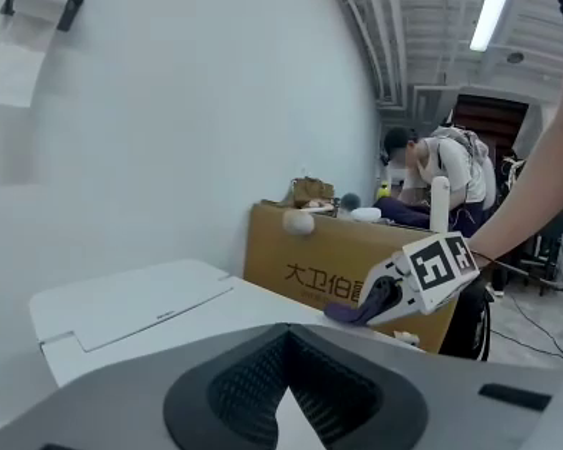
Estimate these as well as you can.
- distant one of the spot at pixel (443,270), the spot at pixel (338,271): The spot at pixel (338,271).
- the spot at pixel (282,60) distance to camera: 38.4 inches.
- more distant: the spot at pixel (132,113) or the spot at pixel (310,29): The spot at pixel (310,29).
